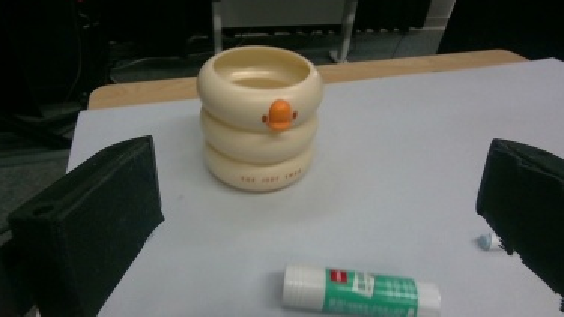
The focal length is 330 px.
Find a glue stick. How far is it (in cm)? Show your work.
Pixel: (360, 292)
Endpoints: (282, 286), (440, 300)
Apparent size = √((440 - 282)² + (300 - 286)²) = 159 px
True size ≈ 9.7 cm
Depth = focal length · true size / apparent size = 330 · 9.7 / 159 = 20.1 cm
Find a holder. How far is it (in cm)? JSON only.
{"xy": [259, 120], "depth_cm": 23.3}
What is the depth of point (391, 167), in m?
0.33
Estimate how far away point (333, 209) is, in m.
0.28
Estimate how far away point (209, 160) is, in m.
0.28
